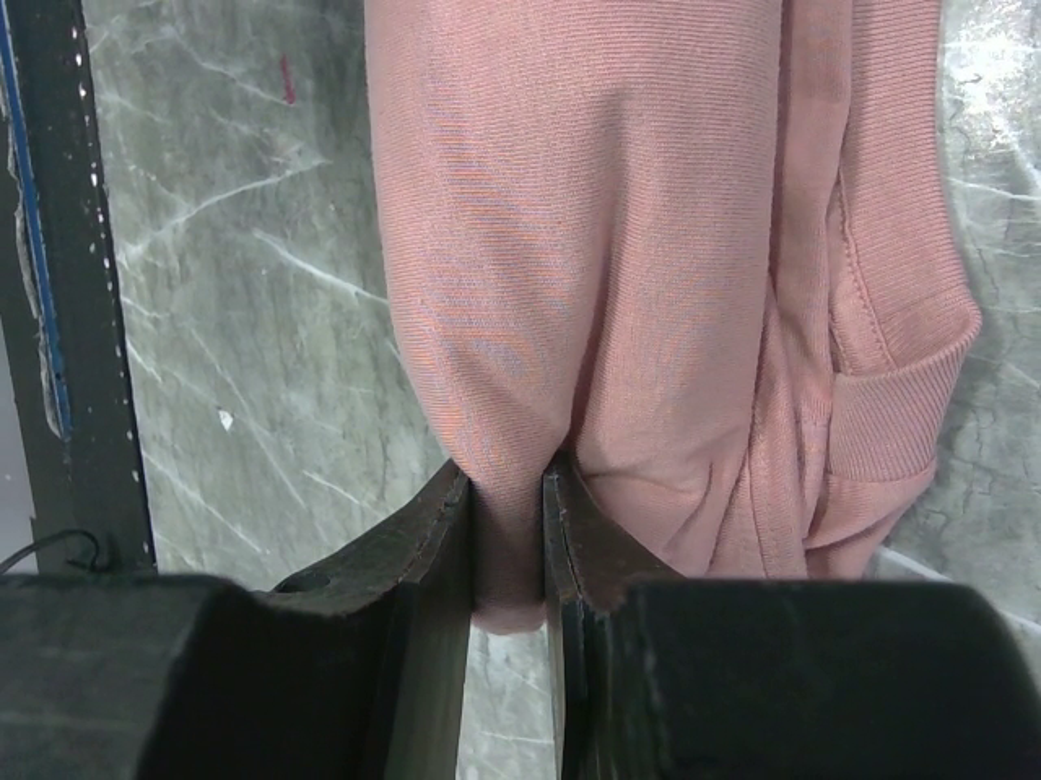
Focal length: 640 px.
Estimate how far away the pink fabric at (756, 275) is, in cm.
12.8
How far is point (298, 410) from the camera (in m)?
0.245
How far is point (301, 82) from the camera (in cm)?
21.9
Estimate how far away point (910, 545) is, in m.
0.144
